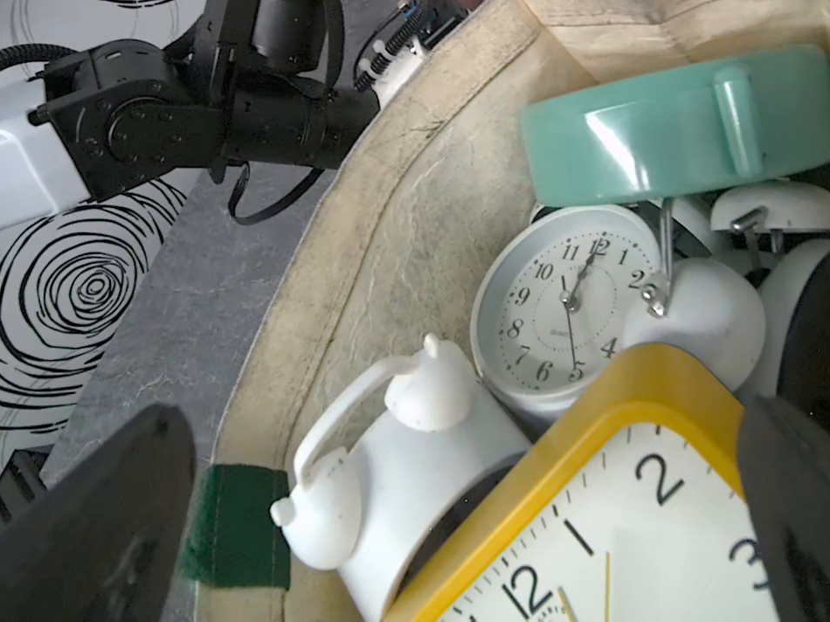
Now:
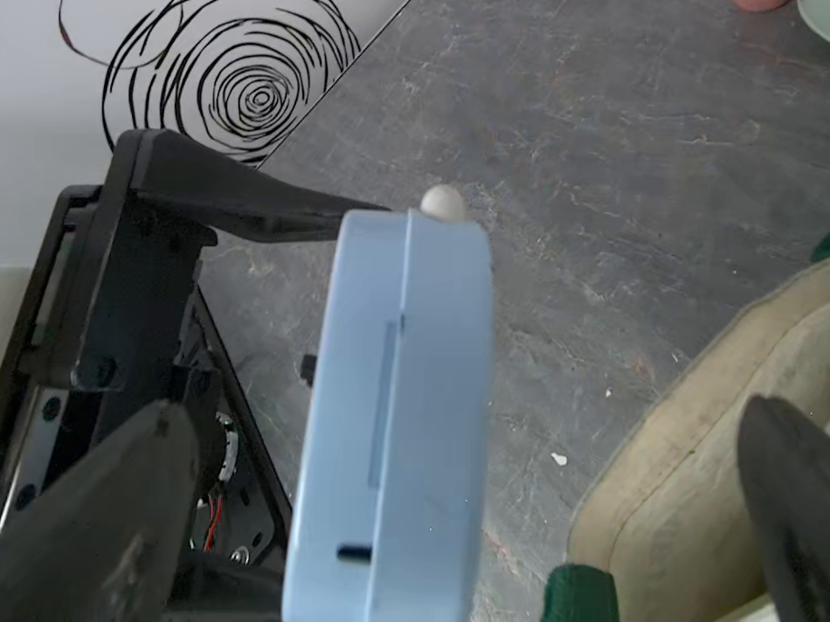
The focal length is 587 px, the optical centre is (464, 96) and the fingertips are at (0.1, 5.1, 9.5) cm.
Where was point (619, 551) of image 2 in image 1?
[293, 450]
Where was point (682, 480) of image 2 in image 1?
[345, 372]
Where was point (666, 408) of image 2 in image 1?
[284, 306]
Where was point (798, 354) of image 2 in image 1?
[420, 235]
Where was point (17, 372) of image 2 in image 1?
out of view
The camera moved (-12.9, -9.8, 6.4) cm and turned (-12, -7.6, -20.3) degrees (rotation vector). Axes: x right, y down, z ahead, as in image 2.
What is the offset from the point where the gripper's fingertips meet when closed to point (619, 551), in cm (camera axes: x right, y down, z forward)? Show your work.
Same point in image 1: (293, 450)
Lens distortion: small
With the camera's turn undone = (293, 450) rotated by (12, 7.6, 20.3) degrees = (306, 235)
Disparity in y = 235 - 551 = -316 px
Pixels from centre = 235 - 96 = 139 px
Depth = (focal length * move down - pixels from centre * move ahead) / disparity = (587 * (-9.8) - 139 * 6.4) / (-316) = (-5752.6 - 889.6) / (-316) = -6642.2 / (-316) = 21.0 cm
Right of the camera ~ 5.6 cm
Down from the camera ~ 15.2 cm
Offset = (right, down, depth) - fingertips = (5.6, 15.2, 21.0) - (0.1, 5.1, 9.5) = (5.5, 10.1, 11.5) cm
Would closing now pinch that exact spot? no
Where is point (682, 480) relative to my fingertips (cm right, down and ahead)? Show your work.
Same point in image 1: (345, 372)
Lens distortion: small
With the camera's turn undone = (345, 372) rotated by (12, 7.6, 20.3) degrees = (368, 192)
Disparity in x = 368 - 682 = -314 px
Pixels from centre = 368 - 464 = -96 px
Depth = (focal length * move right - pixels from centre * move ahead) / disparity = (587 * (-12.9) - (-96) * 6.4) / (-314) = (-7572.3 - (-614.4)) / (-314) = -6957.9 / (-314) = 22.2 cm
Right of the camera ~ 8.3 cm
Down from the camera ~ 13.6 cm
Offset = (right, down, depth) - fingertips = (8.3, 13.6, 22.2) - (0.1, 5.1, 9.5) = (8.2, 8.5, 12.7) cm
Would closing now pinch that exact spot? no
